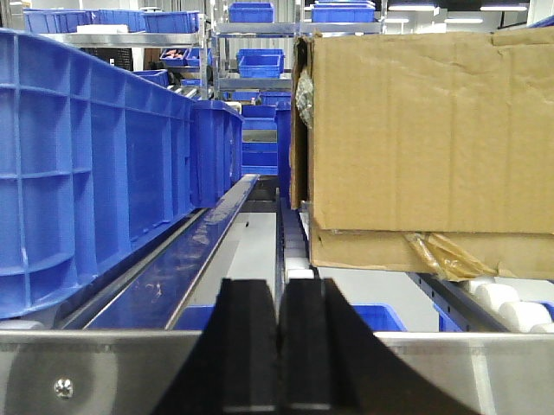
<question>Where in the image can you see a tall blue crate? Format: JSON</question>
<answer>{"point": [86, 165]}</answer>
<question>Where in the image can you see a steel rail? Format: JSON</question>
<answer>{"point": [86, 373]}</answer>
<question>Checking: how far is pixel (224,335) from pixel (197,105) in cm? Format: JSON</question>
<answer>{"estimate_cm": 58.6}</answer>
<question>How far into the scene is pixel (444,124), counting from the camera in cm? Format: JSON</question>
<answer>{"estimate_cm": 33.3}</answer>
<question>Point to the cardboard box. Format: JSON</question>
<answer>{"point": [423, 130]}</answer>
